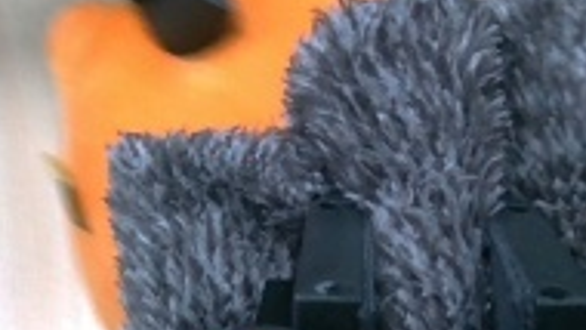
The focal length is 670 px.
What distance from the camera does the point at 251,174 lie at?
0.089m

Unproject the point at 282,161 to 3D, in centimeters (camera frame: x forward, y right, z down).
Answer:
(9.0, -0.1, 0.0)

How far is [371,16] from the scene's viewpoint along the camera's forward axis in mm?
80

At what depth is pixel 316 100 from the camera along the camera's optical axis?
86 millimetres

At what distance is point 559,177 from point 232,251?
1.79 inches

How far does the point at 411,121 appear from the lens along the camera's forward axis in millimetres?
84

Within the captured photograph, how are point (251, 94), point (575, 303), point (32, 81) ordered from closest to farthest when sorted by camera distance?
point (575, 303) → point (251, 94) → point (32, 81)

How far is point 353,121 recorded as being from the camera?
8.4 cm

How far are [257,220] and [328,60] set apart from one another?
24 millimetres

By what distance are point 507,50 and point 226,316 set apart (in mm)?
52

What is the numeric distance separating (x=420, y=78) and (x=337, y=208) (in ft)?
0.066

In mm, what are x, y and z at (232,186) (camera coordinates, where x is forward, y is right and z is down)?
(90, -8, 3)

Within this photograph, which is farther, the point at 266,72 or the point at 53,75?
the point at 53,75

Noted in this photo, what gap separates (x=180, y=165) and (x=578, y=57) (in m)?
0.054

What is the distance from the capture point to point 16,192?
9.41 inches

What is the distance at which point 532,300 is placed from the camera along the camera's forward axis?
0.069 meters

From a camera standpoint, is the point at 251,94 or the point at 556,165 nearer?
the point at 556,165

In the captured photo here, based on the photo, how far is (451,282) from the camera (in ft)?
0.272

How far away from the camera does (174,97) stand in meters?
0.128

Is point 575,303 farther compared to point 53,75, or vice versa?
point 53,75

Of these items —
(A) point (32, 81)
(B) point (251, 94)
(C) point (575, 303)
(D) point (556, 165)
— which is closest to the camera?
(C) point (575, 303)

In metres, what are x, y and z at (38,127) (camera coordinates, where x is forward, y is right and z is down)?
(0.263, -0.095, -0.014)
